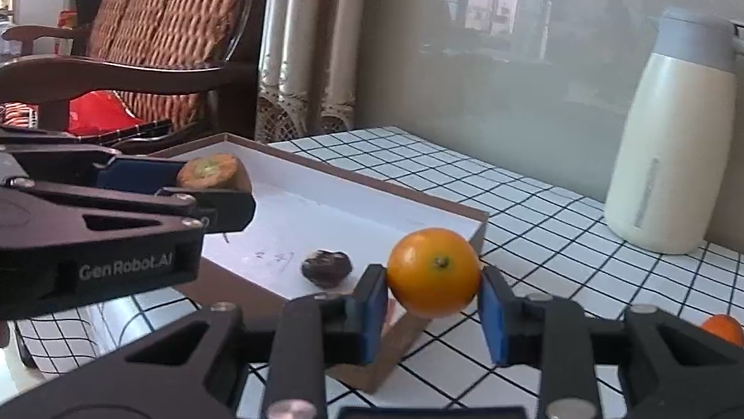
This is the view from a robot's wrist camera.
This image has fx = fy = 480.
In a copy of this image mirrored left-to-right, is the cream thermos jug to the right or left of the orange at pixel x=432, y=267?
Left.
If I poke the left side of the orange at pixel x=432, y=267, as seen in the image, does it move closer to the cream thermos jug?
Yes.
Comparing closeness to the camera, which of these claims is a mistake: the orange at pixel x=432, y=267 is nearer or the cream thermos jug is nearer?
The cream thermos jug is nearer.
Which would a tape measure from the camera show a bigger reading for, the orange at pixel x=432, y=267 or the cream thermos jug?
The cream thermos jug.
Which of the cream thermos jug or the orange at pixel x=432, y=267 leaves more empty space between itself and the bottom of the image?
The cream thermos jug.
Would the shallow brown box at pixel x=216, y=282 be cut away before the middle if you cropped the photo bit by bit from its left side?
Yes.
